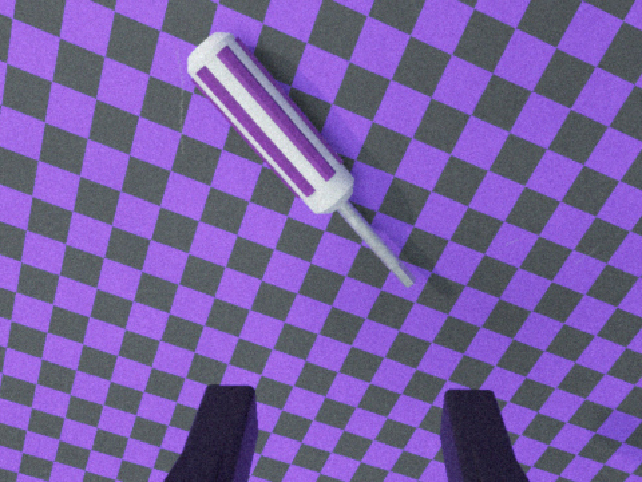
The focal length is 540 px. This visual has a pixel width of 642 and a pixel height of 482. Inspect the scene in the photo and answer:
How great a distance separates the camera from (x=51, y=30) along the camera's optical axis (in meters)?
0.175

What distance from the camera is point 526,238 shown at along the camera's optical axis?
0.636 feet

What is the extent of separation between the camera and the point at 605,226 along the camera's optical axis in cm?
19.0

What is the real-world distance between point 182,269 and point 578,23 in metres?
0.161

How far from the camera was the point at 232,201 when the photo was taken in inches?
7.71

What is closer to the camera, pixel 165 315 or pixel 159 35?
pixel 159 35

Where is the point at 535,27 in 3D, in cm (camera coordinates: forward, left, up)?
(16.3, -6.6, 6.6)

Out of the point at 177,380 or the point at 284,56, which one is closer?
the point at 284,56

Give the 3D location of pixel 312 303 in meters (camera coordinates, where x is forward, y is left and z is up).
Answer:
(0.212, 0.003, -0.024)

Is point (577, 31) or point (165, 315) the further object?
point (165, 315)

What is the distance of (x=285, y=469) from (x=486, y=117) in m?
0.181

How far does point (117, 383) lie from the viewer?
23.6 centimetres

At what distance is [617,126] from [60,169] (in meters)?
0.192

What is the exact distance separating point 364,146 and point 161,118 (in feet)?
0.227

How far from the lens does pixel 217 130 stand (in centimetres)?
18.5

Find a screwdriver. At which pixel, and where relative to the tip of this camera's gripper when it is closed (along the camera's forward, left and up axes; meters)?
[281,135], offset (0.042, 0.019, 0.071)

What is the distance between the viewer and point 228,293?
21.3 cm

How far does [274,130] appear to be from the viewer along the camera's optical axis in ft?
0.541
